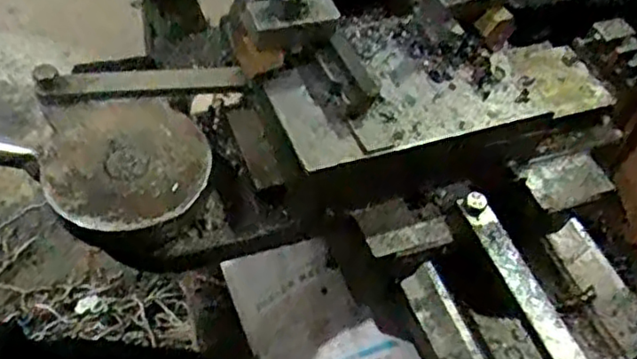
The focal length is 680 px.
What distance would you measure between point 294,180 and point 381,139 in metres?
0.067

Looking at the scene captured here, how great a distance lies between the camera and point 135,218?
0.381 meters

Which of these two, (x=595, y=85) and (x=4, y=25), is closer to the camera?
(x=595, y=85)

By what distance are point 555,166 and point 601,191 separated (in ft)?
0.126

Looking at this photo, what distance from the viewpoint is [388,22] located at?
18.64 inches

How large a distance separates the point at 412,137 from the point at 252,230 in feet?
0.377

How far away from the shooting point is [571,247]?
478mm

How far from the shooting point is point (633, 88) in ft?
1.711

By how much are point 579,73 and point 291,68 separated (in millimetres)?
244

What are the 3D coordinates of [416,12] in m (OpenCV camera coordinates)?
(0.068, -0.115, 0.469)

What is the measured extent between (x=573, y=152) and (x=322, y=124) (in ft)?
0.679

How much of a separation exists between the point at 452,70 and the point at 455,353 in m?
0.183

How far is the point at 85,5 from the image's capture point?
204.0cm

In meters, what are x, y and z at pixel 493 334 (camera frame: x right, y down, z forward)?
(0.117, 0.103, 0.452)

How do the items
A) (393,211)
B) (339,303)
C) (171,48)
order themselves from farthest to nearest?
(171,48) → (339,303) → (393,211)

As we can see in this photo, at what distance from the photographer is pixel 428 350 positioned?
0.432m

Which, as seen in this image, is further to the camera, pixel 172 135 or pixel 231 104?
pixel 231 104

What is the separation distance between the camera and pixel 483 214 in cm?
43.8

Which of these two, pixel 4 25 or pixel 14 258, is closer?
pixel 14 258

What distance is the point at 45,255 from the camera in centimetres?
136.4

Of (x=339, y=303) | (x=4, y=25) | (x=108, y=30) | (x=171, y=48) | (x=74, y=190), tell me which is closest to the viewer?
(x=74, y=190)

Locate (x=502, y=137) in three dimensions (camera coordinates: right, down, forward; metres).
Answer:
(0.121, -0.028, 0.448)

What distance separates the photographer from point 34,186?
4.836 feet
